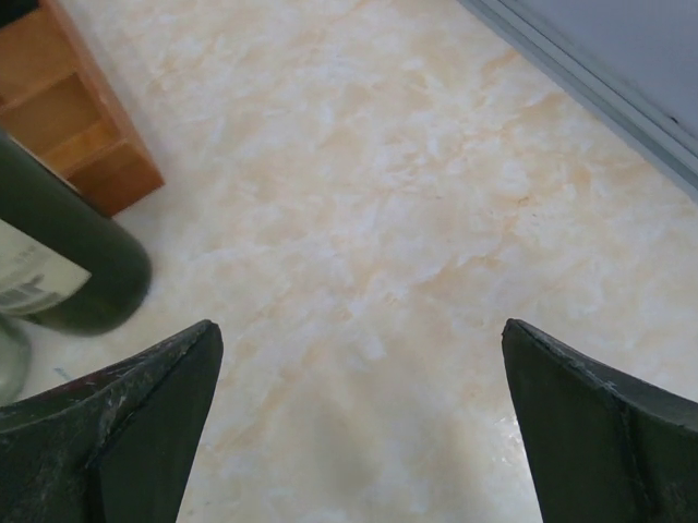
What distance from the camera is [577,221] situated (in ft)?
0.906

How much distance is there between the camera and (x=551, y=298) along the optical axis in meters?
0.260

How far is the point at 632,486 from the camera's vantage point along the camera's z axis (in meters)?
0.075

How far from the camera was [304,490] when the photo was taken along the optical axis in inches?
9.53

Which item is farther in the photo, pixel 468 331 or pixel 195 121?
pixel 195 121

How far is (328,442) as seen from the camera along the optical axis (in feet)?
0.821

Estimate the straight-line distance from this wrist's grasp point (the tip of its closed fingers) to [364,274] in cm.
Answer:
13.9

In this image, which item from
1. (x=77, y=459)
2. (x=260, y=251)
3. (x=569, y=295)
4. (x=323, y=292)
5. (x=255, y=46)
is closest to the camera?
(x=77, y=459)

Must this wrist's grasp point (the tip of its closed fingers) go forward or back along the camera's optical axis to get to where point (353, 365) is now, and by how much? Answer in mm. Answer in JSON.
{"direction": "forward", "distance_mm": 116}

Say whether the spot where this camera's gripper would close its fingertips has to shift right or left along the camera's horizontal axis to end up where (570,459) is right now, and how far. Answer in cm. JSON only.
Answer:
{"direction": "right", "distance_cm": 4.3}

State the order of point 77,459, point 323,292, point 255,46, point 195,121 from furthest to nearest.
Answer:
point 255,46
point 195,121
point 323,292
point 77,459

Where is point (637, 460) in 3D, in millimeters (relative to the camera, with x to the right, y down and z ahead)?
(47, 32, 73)

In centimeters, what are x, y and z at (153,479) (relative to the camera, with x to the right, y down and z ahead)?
(-4.2, 4.7, 10.3)

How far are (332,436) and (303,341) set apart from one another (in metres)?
0.056

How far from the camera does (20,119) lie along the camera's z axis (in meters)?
0.344

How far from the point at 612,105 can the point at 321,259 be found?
220 millimetres

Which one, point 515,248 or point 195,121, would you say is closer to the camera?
point 515,248

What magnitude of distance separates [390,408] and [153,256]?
7.33 inches

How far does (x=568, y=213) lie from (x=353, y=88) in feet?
0.587

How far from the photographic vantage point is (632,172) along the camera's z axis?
0.927 feet

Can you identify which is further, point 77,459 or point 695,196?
point 695,196

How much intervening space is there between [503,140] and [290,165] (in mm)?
146

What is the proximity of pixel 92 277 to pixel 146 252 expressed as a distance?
0.063 meters

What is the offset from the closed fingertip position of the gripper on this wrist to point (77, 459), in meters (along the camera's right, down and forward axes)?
(-0.048, 0.010, -0.072)

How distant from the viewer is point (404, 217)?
11.77 inches

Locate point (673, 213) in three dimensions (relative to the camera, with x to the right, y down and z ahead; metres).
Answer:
(0.192, -0.029, 0.267)

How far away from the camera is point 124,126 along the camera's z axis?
0.332 meters
